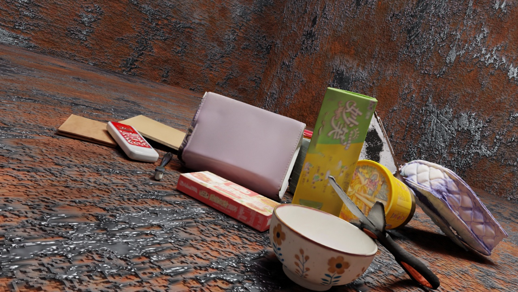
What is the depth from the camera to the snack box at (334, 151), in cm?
56.5
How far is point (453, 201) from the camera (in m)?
0.663
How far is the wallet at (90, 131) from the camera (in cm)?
69.6
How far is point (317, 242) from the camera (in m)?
0.366
